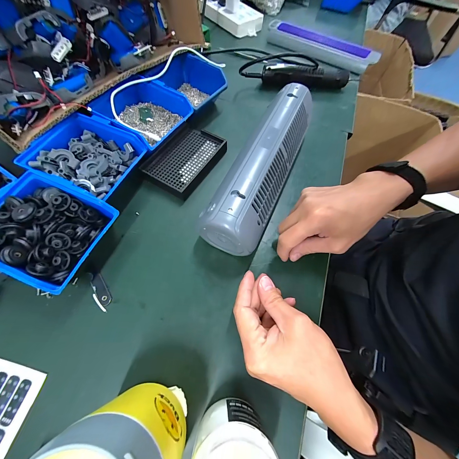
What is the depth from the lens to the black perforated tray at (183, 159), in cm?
35.5
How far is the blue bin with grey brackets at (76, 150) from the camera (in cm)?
30.6
